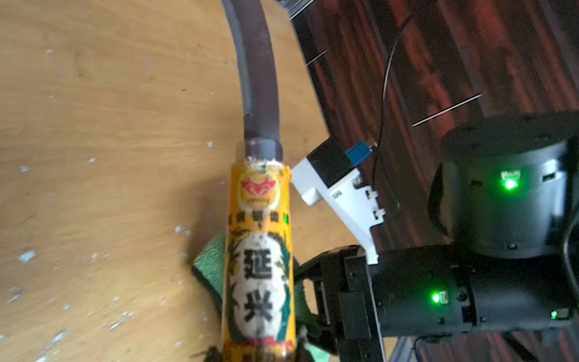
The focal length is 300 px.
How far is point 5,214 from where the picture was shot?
16.8 cm

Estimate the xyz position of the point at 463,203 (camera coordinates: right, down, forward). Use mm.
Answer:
(99, 13, 186)

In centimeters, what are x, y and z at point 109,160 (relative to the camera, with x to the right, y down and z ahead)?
(-15.4, -1.6, 23.7)

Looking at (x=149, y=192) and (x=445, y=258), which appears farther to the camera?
(x=149, y=192)

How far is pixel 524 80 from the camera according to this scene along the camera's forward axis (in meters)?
0.540

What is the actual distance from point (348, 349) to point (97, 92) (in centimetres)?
28.0

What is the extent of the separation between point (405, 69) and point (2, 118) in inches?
24.64

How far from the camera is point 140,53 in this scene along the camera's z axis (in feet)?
0.995

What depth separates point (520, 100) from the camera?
21.43 inches

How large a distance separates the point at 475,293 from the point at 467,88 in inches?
18.89

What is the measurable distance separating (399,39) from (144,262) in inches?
23.69

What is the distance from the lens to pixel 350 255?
0.680 ft

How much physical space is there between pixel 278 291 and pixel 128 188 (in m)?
0.222

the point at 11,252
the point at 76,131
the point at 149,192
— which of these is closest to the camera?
the point at 11,252

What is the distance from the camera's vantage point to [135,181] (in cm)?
25.1

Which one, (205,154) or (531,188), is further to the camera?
(205,154)

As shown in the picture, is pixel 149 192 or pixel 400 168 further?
pixel 400 168

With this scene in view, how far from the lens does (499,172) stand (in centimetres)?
16.6

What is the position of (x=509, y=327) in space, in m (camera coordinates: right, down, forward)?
(0.137, 0.087, 0.201)

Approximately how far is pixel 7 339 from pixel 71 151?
0.412ft

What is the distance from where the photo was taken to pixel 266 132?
8.5 centimetres

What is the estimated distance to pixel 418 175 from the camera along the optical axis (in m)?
0.623

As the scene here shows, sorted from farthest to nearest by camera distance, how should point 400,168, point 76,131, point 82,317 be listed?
1. point 400,168
2. point 76,131
3. point 82,317
